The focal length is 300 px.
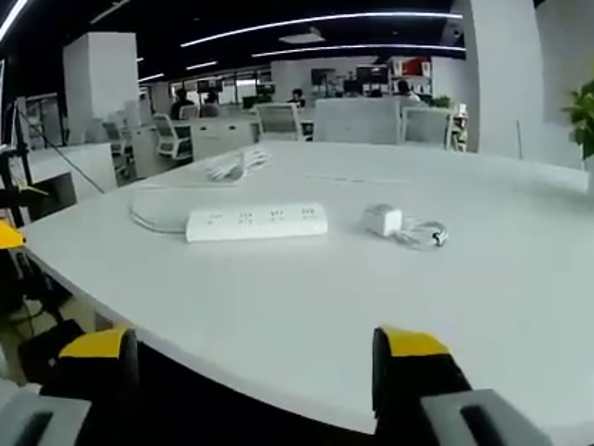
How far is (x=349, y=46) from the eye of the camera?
15.784 feet

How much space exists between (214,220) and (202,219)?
0.021 m

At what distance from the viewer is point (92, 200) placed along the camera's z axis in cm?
62.4

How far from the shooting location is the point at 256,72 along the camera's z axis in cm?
481.9

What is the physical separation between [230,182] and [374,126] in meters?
0.969

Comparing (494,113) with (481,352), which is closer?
(481,352)

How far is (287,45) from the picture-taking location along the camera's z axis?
4.659 meters

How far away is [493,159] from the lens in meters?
0.934

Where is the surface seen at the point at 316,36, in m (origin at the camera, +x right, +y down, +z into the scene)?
(0.436, -3.222, 4.542)

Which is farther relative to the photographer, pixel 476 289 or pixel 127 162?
pixel 127 162

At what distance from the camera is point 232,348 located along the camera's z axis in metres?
0.235

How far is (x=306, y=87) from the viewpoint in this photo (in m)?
4.980

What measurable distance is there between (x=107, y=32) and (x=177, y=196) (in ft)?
17.062

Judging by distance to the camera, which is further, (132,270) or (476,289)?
(132,270)

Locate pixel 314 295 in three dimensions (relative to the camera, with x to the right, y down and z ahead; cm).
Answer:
(1.9, 7.4, 30.6)

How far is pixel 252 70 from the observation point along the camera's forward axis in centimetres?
476.3

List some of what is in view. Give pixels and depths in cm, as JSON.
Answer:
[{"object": "charger", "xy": [381, 219], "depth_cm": 41.2}]

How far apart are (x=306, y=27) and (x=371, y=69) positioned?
4.653 feet
